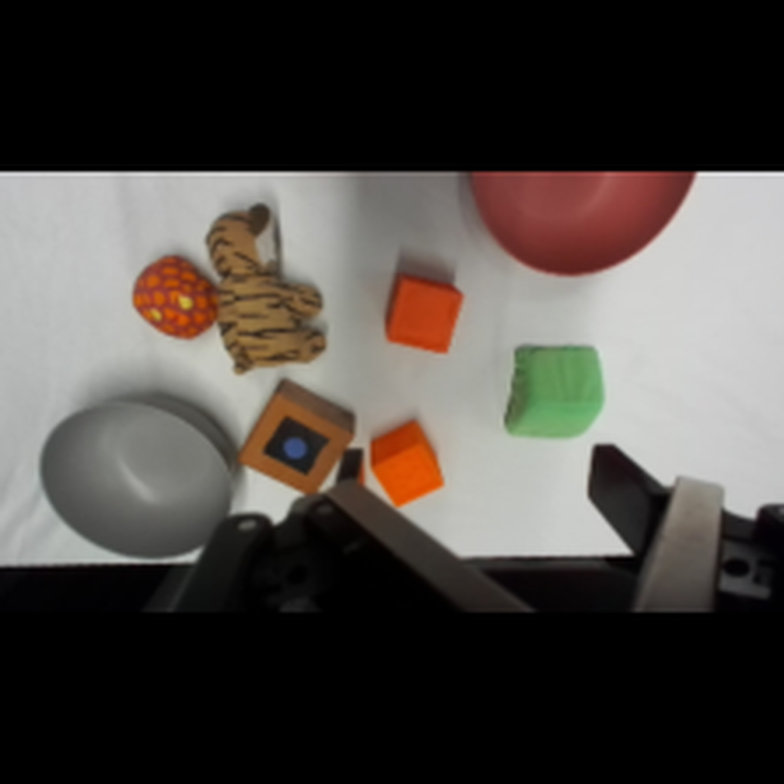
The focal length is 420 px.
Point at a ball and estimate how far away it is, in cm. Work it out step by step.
Pixel: (173, 295)
Endpoints: (155, 324), (198, 273)
Span in pixels = √((198 − 155)² + (324 − 273)²) = 67 px
Real span ≈ 5.5 cm
Depth = focal length × real span ÷ span in pixels = 420 × 5.5 ÷ 67 = 34.5 cm
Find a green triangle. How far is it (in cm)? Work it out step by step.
Pixel: (558, 390)
Endpoints: (512, 392), (603, 392)
Span in pixels = 603 − 512 = 91 px
Real span ≈ 8.5 cm
Depth = focal length × real span ÷ span in pixels = 420 × 8.5 ÷ 91 = 39.2 cm
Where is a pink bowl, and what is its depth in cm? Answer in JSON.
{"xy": [579, 218], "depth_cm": 38.1}
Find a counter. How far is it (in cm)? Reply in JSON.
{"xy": [736, 334], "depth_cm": 44.0}
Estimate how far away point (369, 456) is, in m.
0.47
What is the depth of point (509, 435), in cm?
47.4
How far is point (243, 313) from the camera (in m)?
0.34
